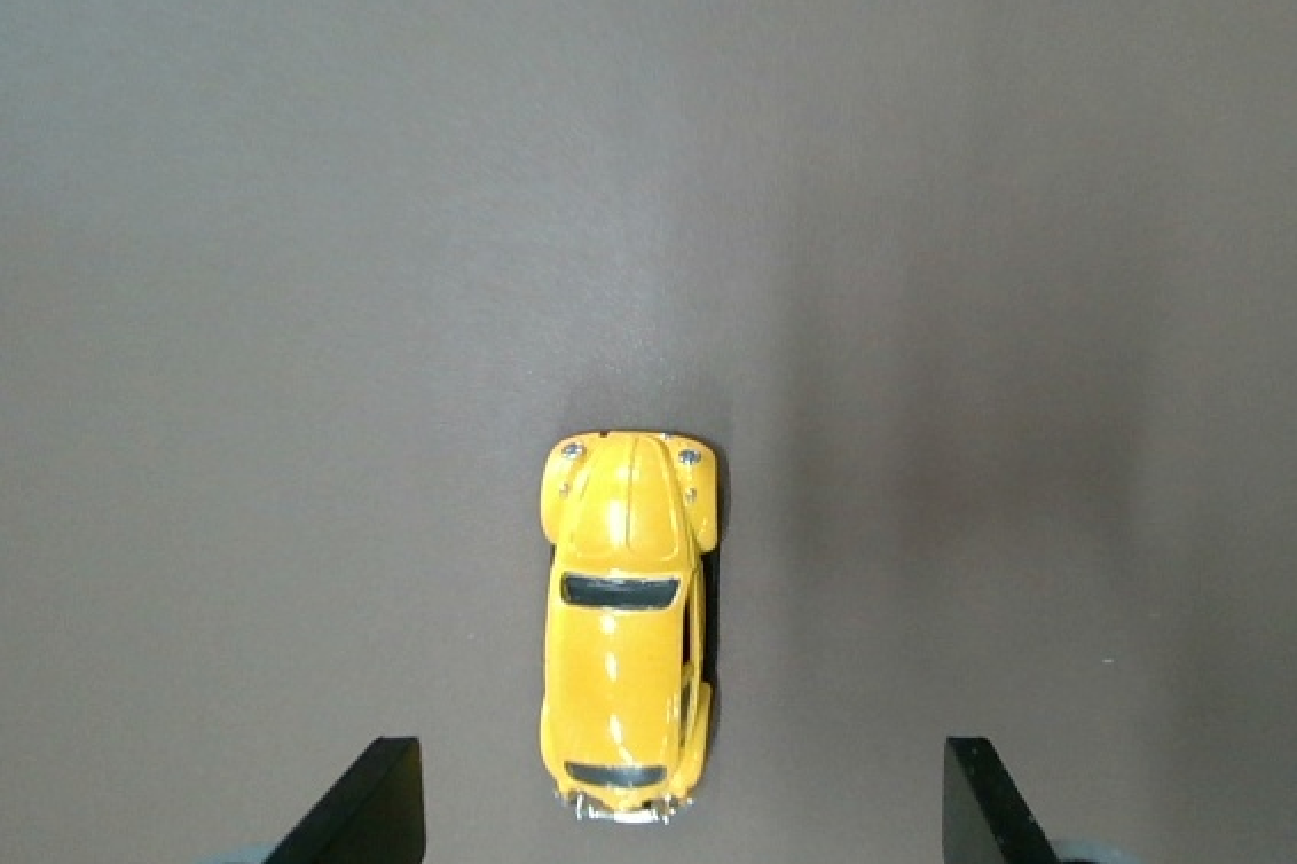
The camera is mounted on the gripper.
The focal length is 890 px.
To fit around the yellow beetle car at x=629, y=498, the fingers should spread 3.9 cm.
